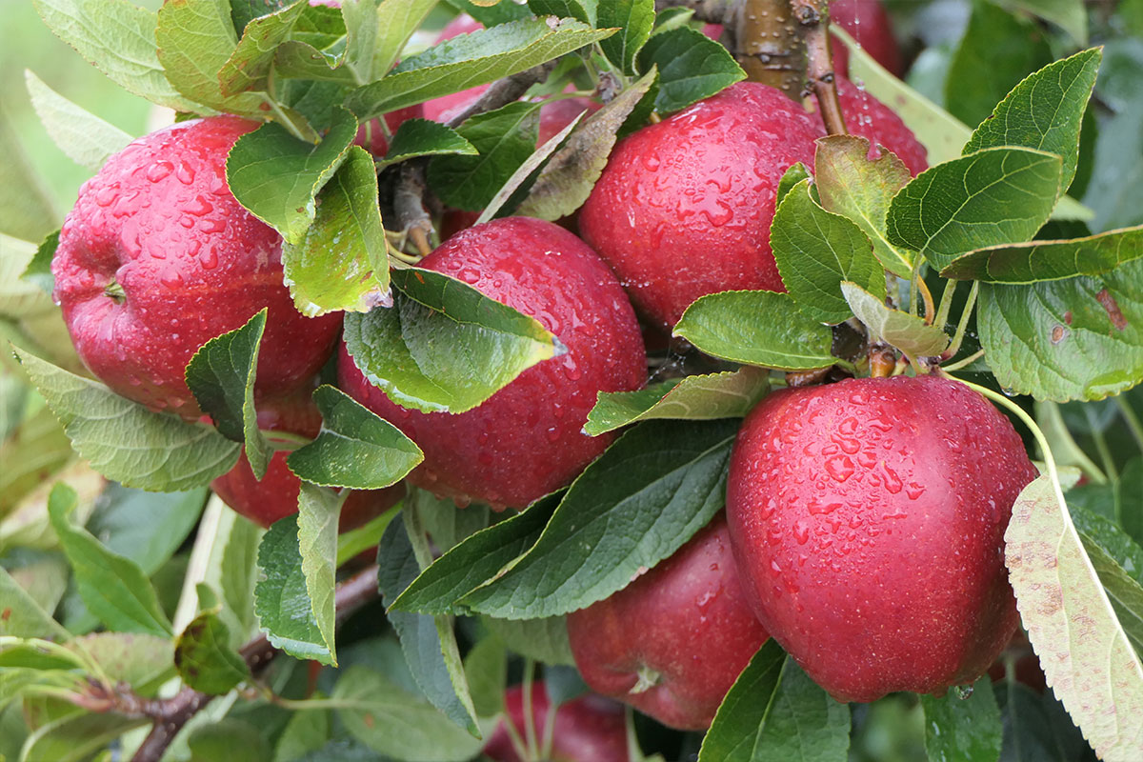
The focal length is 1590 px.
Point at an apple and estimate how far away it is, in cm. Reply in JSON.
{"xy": [878, 531], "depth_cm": 37.3}
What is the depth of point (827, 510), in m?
0.376
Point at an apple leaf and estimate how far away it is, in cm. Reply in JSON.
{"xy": [606, 499], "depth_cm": 41.3}
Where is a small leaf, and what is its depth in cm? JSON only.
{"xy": [130, 434], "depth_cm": 42.5}
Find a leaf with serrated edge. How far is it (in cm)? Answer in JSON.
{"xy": [471, 62], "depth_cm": 38.9}
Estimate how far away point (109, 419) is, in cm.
42.2
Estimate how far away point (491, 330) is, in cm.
37.2
